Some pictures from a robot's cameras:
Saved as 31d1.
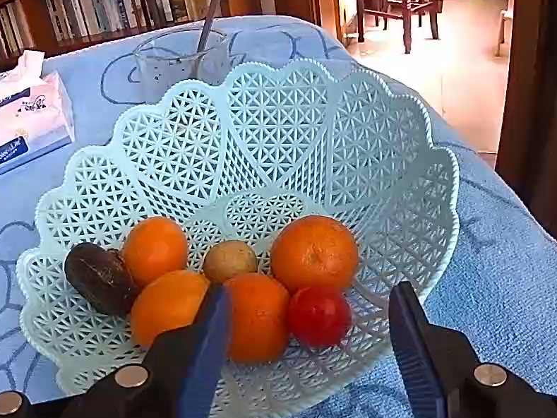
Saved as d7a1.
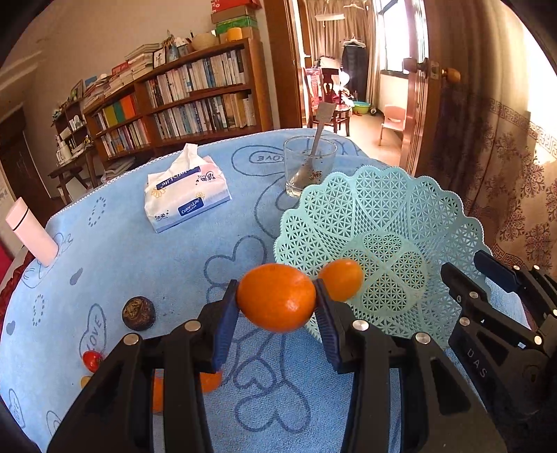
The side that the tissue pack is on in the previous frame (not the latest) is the left.
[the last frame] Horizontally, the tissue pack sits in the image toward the left.
